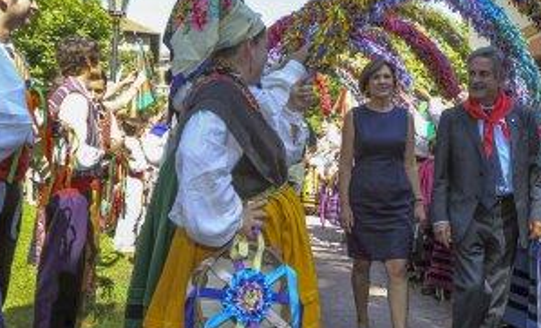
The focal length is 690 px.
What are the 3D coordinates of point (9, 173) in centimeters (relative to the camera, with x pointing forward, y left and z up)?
(320, 113, -4)

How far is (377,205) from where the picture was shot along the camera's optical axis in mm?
4602

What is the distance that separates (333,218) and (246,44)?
9.69m

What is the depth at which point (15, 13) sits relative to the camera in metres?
3.41

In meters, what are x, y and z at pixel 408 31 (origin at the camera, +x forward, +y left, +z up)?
(7.16, -1.46, 1.40)

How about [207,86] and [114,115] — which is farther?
[114,115]

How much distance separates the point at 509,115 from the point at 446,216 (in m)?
0.75

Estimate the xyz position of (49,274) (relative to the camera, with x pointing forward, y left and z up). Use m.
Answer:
(4.34, 1.29, -0.65)

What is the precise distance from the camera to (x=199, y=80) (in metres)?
2.56

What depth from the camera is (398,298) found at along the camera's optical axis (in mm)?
4317

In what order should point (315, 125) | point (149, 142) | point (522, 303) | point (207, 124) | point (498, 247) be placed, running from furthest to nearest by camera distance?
point (315, 125) → point (149, 142) → point (522, 303) → point (498, 247) → point (207, 124)

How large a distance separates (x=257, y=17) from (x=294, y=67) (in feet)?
4.30

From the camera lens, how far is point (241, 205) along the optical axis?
243 cm

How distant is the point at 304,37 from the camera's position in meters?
4.56

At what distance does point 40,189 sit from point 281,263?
2685 millimetres

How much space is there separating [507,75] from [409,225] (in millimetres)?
1788

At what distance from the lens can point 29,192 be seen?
1604 centimetres

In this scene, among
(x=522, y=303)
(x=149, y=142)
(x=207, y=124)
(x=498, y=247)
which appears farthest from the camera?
(x=149, y=142)

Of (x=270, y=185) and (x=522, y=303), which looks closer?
(x=270, y=185)

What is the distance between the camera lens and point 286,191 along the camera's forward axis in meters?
2.82

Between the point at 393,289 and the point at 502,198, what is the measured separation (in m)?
0.89

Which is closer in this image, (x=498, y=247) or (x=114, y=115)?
(x=498, y=247)

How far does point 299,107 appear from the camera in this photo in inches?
168
